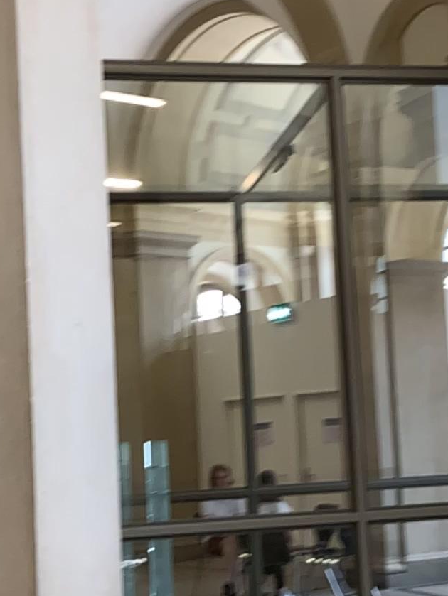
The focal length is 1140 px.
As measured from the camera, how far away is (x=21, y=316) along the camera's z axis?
3653 millimetres

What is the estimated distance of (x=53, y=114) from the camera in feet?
12.6

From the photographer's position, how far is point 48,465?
11.9 feet

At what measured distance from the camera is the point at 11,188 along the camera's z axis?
3652 mm
